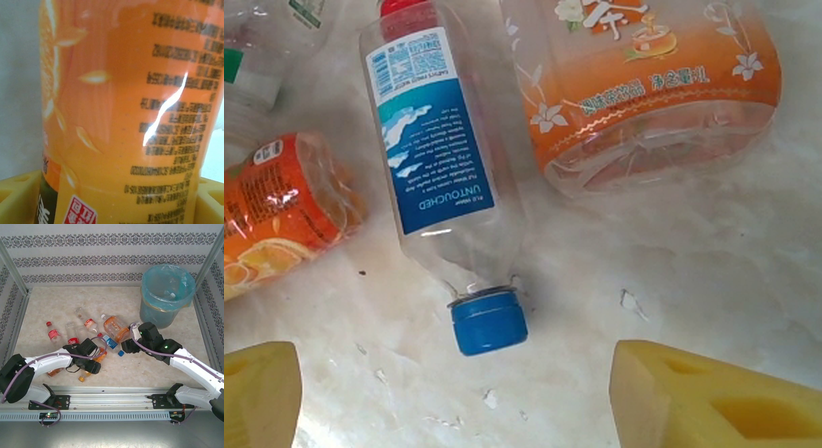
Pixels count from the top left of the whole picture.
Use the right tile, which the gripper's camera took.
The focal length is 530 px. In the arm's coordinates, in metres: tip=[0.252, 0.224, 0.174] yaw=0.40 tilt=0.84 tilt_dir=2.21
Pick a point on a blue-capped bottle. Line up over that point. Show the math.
Blue-capped bottle: at (432, 149)
Spot straight below the gripper: (546, 366)
Offset right in the picture ≈ -0.036 m
Offset up in the picture ≈ 0.087 m
Picture right, in the arm's axes = (cos(yaw), sin(yaw)) = (cos(0.40), sin(0.40)) = (0.921, 0.389)
Picture up, in the arm's axes = (-sin(yaw), cos(yaw)) = (-0.389, 0.921)
Move = offset right × picture right + offset up × picture up = -0.036 × (0.921, 0.389) + 0.087 × (-0.389, 0.921) = (-0.067, 0.066) m
Target = tip + move = (0.252, 0.224) + (-0.067, 0.066) = (0.185, 0.290) m
Length of the move = √((-0.067)² + 0.066²) = 0.094 m
Already lined up (within 0.02 m)? 0.094 ≥ 0.02, so no
